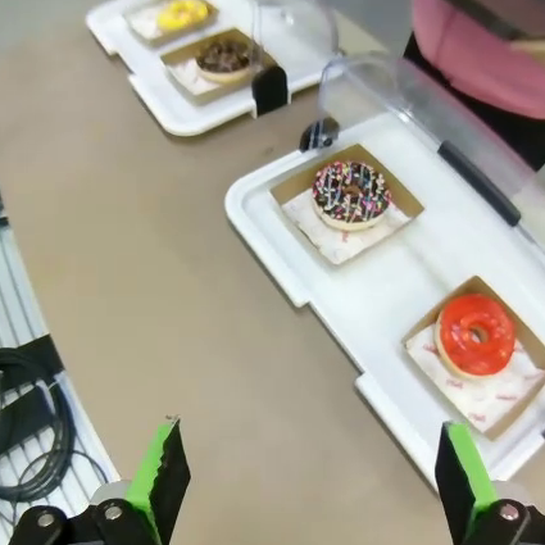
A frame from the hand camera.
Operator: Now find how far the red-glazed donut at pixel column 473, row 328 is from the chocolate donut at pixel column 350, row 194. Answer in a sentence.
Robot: That's roughly 21.0 cm.
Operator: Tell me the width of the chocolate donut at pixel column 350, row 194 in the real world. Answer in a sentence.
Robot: It measures about 9.3 cm.
